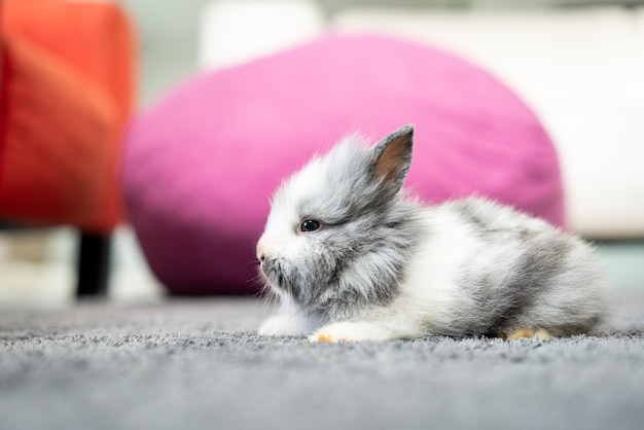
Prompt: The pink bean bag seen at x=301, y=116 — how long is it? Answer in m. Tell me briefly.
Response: around 0.82 m

